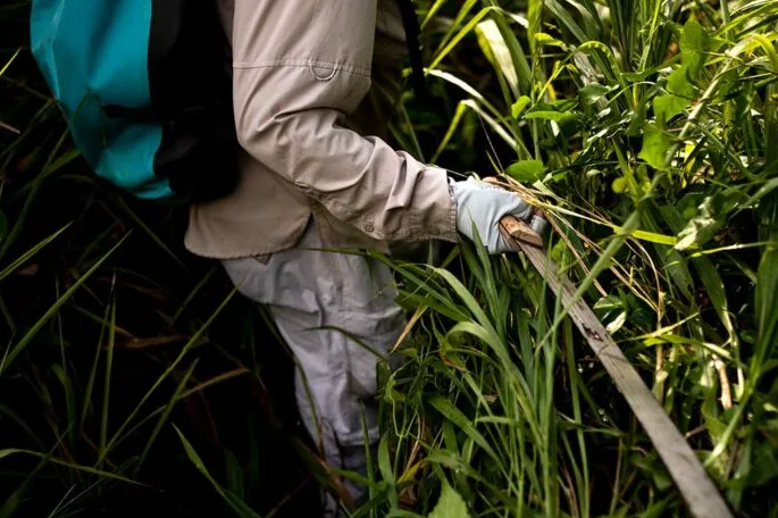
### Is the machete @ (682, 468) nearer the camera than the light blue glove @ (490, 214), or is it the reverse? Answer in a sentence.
Checking the machete @ (682, 468) against the light blue glove @ (490, 214), the one with less depth is the machete.

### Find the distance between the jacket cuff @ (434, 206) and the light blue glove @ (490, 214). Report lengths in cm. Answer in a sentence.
The segment joining the jacket cuff @ (434, 206) and the light blue glove @ (490, 214) has a length of 8 cm.

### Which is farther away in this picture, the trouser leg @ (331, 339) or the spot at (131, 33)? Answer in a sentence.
Between the spot at (131, 33) and the trouser leg @ (331, 339), the one that lies farther from the camera is the trouser leg @ (331, 339).

